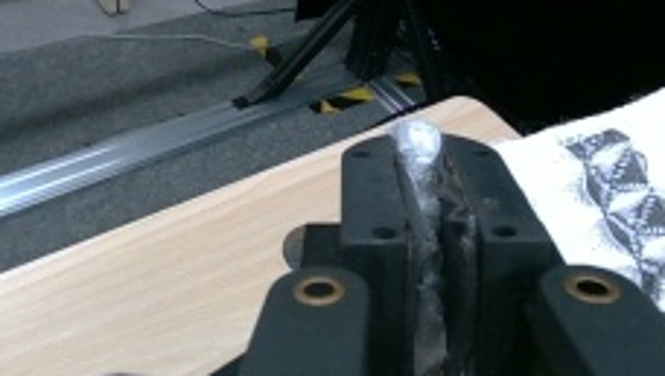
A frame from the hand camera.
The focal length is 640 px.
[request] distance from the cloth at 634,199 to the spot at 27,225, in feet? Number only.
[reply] 4.0
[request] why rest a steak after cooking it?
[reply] Resting helps it hold on to its juices when you cut it.
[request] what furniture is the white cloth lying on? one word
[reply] Table
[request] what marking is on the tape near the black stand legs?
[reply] It has yellow and black stripes.
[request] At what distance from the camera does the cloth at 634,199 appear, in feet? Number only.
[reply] 0.5
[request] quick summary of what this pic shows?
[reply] A black robot gripper over a light wood-look table with a white, dark-printed cloth on the right, and a metal rail and black stand legs on grey carpet behind.
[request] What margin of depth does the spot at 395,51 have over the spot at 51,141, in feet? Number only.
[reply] 1.3
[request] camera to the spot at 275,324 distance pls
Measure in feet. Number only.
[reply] 0.2
